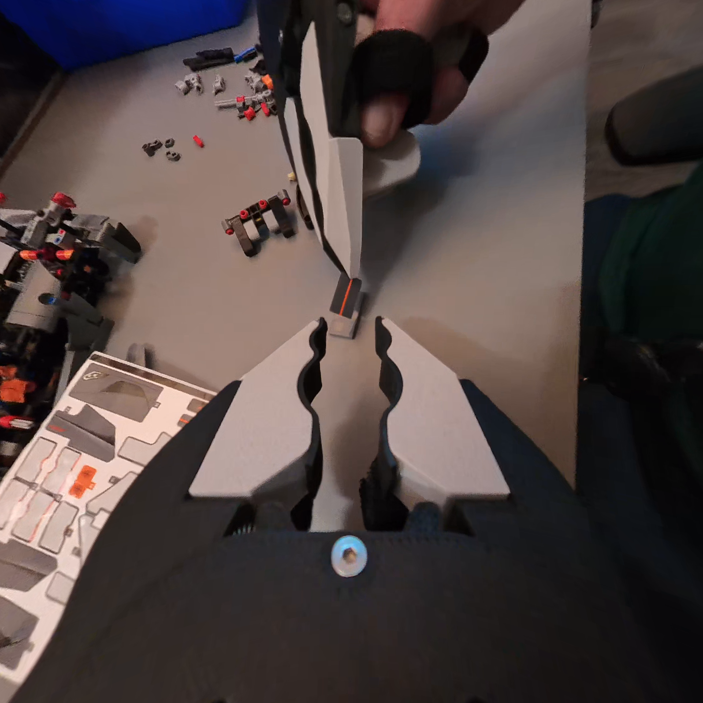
[request] What's the camera's distance to the small flat grey tile at <344, 327>?
[reply] 18.6 centimeters.
[request] From the camera's point of view, which is nearer: the white sticker sheet at <56, 475> or the surface at <467, 427>?
[reply] The surface at <467, 427>.
[request] So how far away from us is the grey table at <456, 304> in this picture?
[reply] 17.7 centimeters.
[request] In the actual world, the white sticker sheet at <56, 475> is how far from the surface at <467, 427>?
[reply] 22.6 centimeters.
[request] Kindly provide the distance between the grey table at <456, 304> and the small flat grey tile at <344, 327>.
[reply] 6.9 centimeters.
[request] Going by depth from the camera, is the surface at <3, 649> the nearer one relative to the surface at <274, 495>? (Y/N)
[reply] N.
